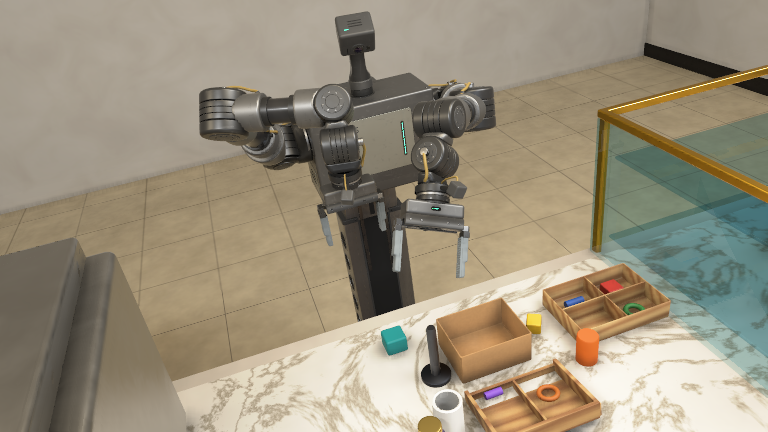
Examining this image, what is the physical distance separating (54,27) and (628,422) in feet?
14.14

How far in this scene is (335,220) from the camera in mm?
3720

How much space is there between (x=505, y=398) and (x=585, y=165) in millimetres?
3041

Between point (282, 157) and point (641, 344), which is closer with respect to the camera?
point (641, 344)

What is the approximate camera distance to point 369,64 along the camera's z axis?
481.7 centimetres

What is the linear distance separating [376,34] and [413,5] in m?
0.37

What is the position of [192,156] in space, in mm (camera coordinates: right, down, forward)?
(-1533, -476, 4706)

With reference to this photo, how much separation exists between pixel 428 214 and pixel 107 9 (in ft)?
12.66

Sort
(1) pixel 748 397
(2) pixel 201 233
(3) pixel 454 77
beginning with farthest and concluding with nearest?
(3) pixel 454 77 → (2) pixel 201 233 → (1) pixel 748 397

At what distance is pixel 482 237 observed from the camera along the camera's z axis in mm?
3342

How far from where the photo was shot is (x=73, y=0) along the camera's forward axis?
156.17 inches

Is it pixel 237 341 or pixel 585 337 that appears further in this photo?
pixel 237 341

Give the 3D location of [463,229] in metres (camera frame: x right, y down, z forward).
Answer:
(0.145, 0.025, 1.074)

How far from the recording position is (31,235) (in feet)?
13.41

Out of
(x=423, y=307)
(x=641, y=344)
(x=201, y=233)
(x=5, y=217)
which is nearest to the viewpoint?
(x=641, y=344)

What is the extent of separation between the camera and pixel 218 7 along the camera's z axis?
426.7 cm

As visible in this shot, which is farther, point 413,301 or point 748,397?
point 413,301

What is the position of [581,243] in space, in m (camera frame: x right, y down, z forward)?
(1.065, 0.148, 3.170)

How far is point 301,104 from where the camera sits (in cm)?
114.9

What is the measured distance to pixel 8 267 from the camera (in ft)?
2.94

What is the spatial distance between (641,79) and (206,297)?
406.2 cm

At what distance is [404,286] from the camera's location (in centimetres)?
212.5

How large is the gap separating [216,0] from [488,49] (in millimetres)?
2280
